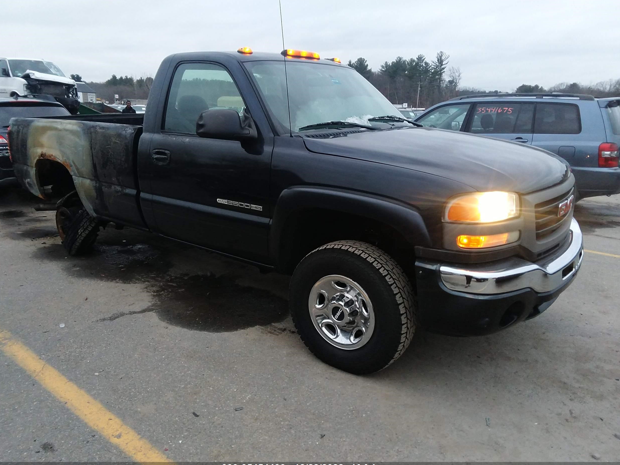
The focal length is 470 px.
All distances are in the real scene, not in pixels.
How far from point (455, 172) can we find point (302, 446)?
163cm

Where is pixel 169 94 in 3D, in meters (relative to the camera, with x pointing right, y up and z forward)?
(-1.13, 1.12, 3.80)

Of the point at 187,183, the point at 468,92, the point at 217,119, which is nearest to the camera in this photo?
the point at 217,119

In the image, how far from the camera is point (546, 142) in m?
6.56

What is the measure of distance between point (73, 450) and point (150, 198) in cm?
211

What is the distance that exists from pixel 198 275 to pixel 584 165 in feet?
17.3

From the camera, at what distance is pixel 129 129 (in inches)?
157

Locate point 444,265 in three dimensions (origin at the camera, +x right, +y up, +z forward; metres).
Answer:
(0.71, -0.17, 2.48)

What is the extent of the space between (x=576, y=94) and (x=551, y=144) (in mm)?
786

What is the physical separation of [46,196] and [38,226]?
146 cm

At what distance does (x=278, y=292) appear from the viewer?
4.27 meters

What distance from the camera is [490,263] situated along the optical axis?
8.17ft

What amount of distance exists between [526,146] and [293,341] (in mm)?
2225

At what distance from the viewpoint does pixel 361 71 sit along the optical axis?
161 ft

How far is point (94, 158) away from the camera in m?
4.33

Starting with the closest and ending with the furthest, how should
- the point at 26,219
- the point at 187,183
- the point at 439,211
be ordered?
1. the point at 439,211
2. the point at 187,183
3. the point at 26,219

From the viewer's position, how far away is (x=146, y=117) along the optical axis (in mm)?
3923

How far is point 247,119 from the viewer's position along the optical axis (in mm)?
3189

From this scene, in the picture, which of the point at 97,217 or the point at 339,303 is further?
the point at 97,217

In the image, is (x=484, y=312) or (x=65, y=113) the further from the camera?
(x=65, y=113)

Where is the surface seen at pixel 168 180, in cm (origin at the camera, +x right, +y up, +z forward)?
(-112, 41, 374)

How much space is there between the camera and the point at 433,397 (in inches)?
109

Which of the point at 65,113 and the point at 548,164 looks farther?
the point at 65,113
